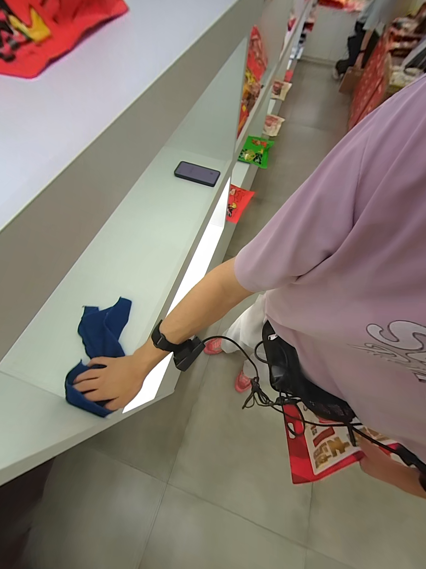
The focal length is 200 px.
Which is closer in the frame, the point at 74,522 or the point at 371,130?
the point at 371,130

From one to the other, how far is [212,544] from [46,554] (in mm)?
811

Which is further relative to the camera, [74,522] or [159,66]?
[74,522]

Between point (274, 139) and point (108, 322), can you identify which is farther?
point (274, 139)

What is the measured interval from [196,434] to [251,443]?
329 millimetres

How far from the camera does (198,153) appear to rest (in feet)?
2.532

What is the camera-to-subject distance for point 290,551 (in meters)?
1.083

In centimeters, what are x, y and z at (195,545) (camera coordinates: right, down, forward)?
(-9.4, 139.1, 104.1)

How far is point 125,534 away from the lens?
1.038m

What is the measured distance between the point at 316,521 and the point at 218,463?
57.7 centimetres

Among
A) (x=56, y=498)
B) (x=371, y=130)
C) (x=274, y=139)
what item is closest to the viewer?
(x=371, y=130)

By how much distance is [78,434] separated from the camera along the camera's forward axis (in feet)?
1.023

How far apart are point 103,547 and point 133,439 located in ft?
1.569

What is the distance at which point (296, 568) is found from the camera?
1.054 meters

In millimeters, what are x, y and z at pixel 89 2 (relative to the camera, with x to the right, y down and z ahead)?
(-199, -453, 314)

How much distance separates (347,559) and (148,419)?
1229 mm

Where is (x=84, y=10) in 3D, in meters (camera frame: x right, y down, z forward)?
(-0.212, -0.448, 0.320)

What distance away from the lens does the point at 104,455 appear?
109.3 centimetres

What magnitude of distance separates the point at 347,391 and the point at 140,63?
53.34 inches

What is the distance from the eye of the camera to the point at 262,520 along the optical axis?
1044 mm

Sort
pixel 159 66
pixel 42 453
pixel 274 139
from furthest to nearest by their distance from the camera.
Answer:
pixel 274 139 → pixel 159 66 → pixel 42 453

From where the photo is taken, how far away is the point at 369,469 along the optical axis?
50.0cm

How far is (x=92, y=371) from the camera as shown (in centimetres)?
42.8
